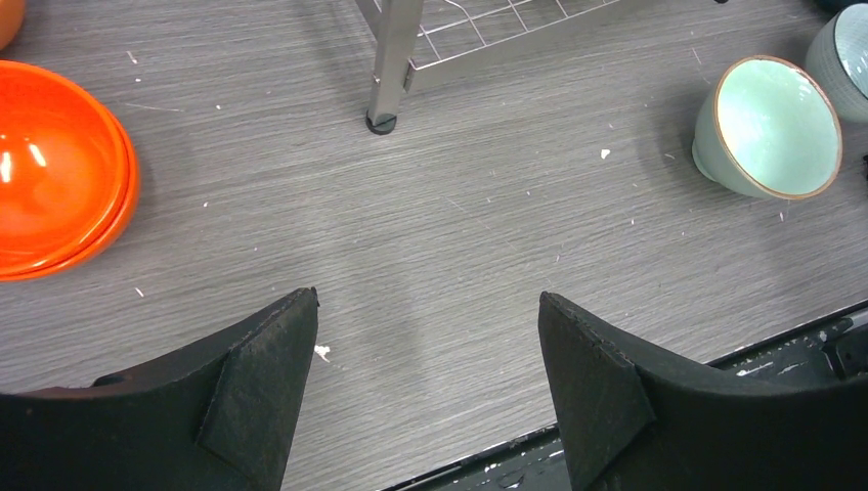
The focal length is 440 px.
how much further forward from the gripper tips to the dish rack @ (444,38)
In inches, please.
11.1 in
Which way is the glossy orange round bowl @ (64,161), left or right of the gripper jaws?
left
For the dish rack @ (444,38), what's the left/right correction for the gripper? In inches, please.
0.5 in right
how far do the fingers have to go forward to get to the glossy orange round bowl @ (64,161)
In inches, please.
4.6 in
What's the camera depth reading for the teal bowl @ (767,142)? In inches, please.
14.8 in
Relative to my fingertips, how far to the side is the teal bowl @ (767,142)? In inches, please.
11.4 in right
